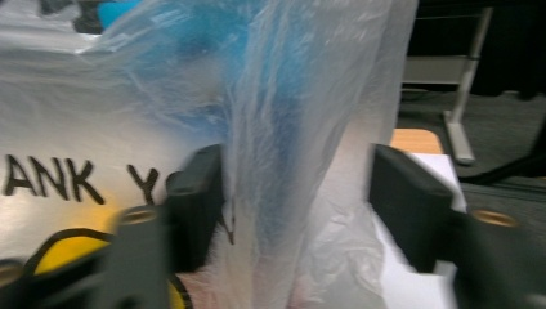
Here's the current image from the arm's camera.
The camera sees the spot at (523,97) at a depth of 167.4 centimeters.
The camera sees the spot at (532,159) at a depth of 102.9 centimeters.
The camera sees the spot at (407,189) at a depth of 7.7 centimeters.
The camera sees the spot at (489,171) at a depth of 112.8 centimeters.
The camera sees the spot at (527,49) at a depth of 148.9 centimeters.
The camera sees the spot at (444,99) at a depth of 177.6 centimeters.
